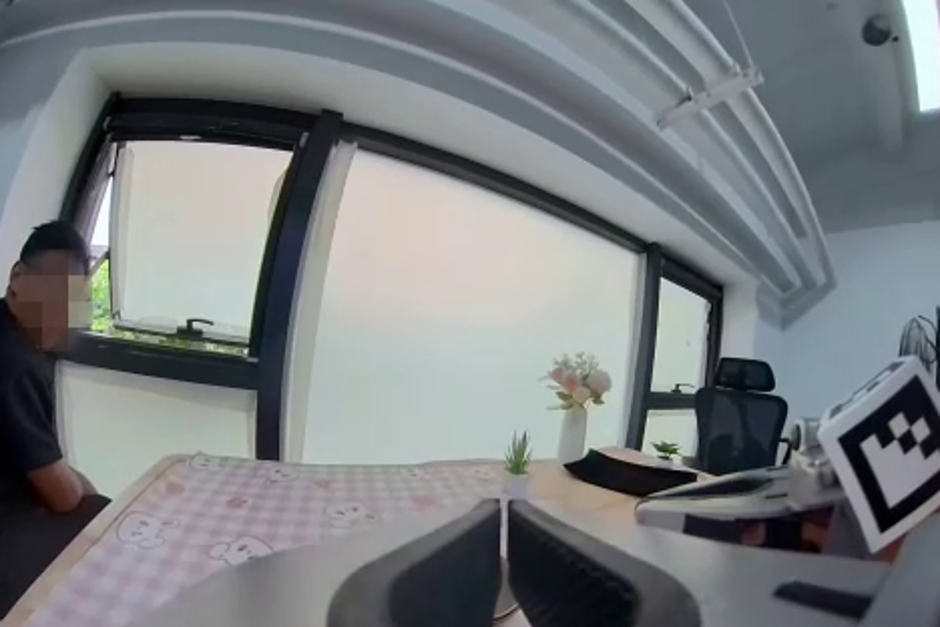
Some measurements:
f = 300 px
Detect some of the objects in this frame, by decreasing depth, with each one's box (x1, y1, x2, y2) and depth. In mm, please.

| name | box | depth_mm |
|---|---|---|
| black office chair | [695, 358, 787, 474] | 1377 |
| white flower vase | [558, 406, 589, 464] | 820 |
| black tray | [564, 450, 699, 496] | 798 |
| small green potted plant | [504, 432, 532, 498] | 645 |

